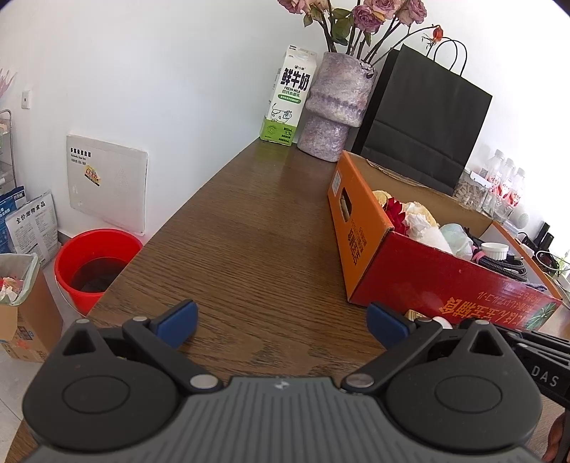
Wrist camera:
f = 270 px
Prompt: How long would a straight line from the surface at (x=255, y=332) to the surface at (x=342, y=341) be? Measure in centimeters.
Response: approx. 6 centimetres

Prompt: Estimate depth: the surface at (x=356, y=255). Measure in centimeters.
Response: approx. 21 centimetres

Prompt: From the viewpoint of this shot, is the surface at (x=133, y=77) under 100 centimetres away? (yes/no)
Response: yes

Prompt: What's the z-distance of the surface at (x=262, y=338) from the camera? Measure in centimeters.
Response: approx. 16 centimetres

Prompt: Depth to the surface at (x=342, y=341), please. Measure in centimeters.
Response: approx. 17 centimetres

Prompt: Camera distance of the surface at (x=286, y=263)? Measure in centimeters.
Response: approx. 23 centimetres

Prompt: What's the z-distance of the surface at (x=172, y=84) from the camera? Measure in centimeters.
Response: approx. 61 centimetres

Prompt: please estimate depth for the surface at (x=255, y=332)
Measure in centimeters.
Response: approx. 16 centimetres

